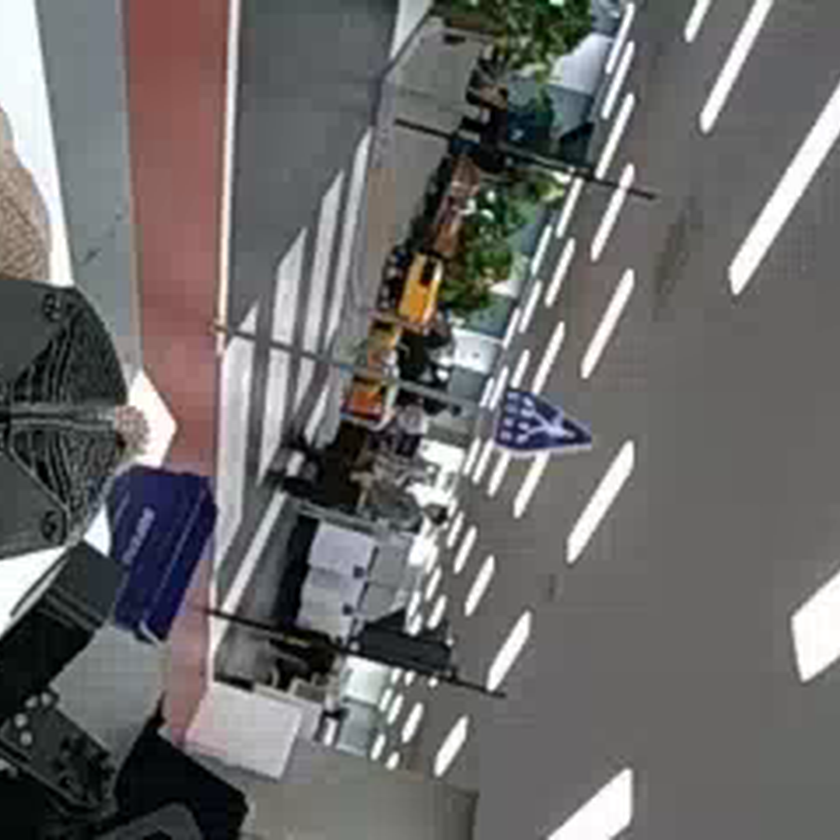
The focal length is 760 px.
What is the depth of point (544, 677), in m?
6.092
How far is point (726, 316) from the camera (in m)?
4.449
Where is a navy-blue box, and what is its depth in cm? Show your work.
Location: (162, 561)
Opposite edges: (161, 467), (161, 638)
Span in the image = 638 - 467 = 171 px
True span ≈ 57.6 cm
Distance = focal length * true span / span in the image = 760 * 57.6 / 171 = 256.0 cm
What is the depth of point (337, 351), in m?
8.076
